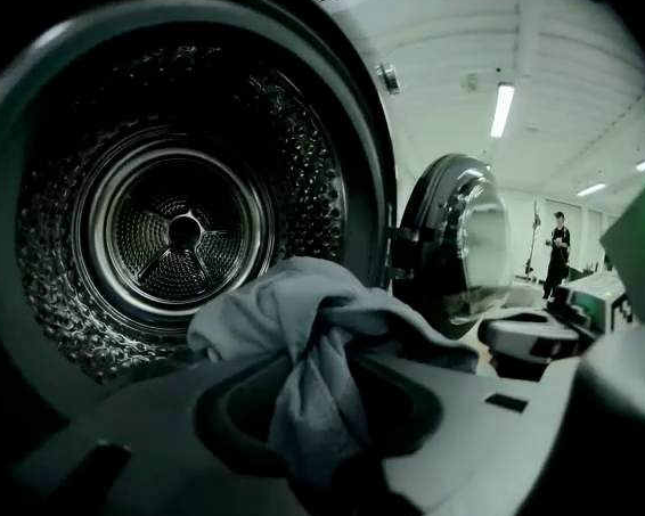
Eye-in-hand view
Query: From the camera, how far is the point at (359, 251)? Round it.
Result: Maybe 0.30 meters.
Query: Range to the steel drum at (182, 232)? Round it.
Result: Looks like 0.40 meters.
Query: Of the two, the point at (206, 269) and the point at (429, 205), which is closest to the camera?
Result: Should be the point at (429, 205).
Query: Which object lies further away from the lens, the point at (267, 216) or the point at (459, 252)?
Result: The point at (267, 216) is the farther one.
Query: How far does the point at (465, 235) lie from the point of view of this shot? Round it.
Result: Its depth is about 0.25 meters.
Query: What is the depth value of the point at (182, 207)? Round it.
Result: Approximately 0.39 meters.
